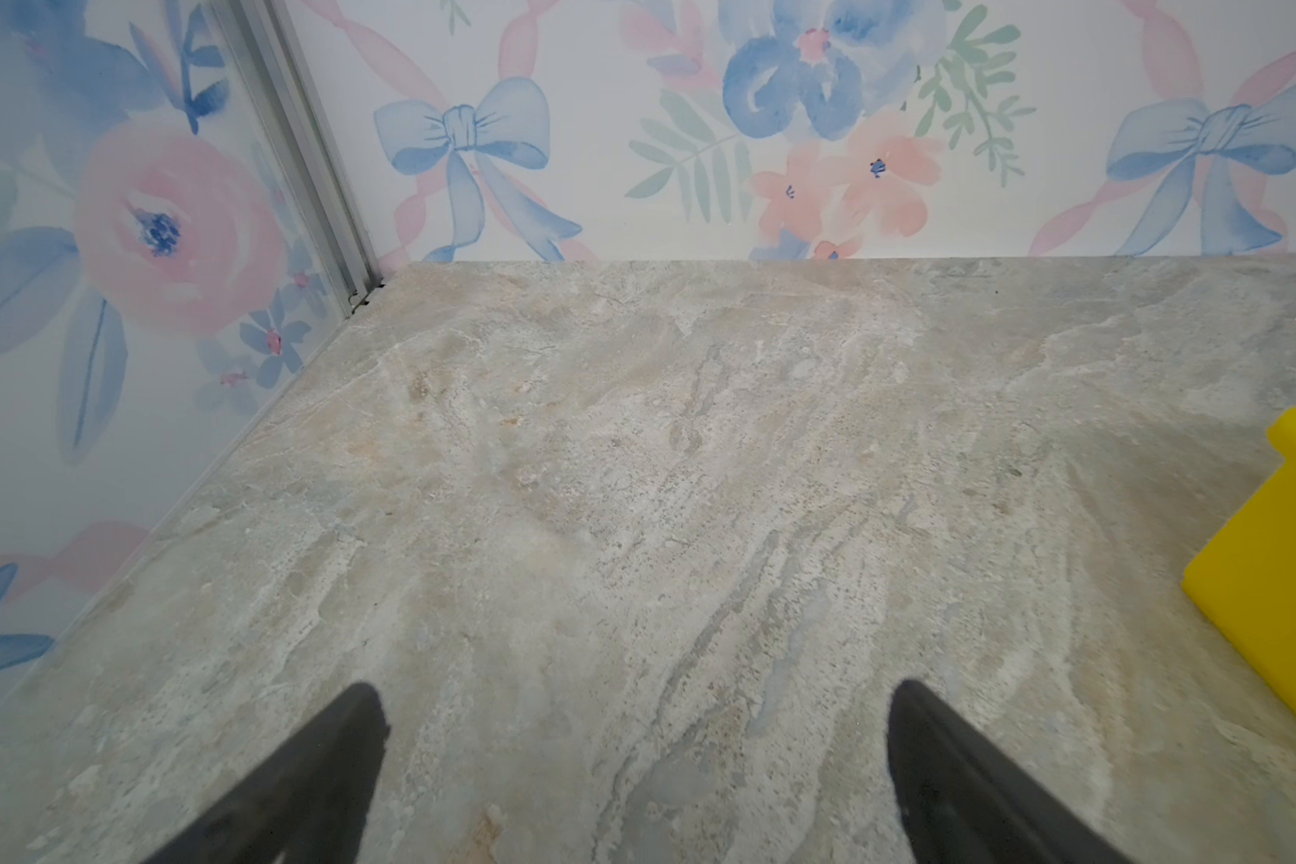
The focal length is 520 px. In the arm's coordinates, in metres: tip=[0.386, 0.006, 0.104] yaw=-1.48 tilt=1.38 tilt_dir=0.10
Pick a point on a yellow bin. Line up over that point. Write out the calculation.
Yellow bin: pixel (1246, 580)
Going straight down, the gripper lands: below the picture
Error right in the picture ≈ 0.211 m
Error up in the picture ≈ 0.064 m
Picture right, in the arm's axes = (cos(yaw), sin(yaw)) = (cos(-1.48), sin(-1.48)) = (0.091, -0.996)
Picture up, in the arm's axes = (-sin(yaw), cos(yaw)) = (0.996, 0.091)
Move = error right × picture right + error up × picture up = 0.211 × (0.091, -0.996) + 0.064 × (0.996, 0.091) = (0.083, -0.204) m
Goal = tip + move = (0.386, 0.006) + (0.083, -0.204) = (0.469, -0.198) m
Distance to move = √(0.083² + (-0.204)²) = 0.220 m
Lined up already (within 0.02 m)? 0.220 ≥ 0.02, so no
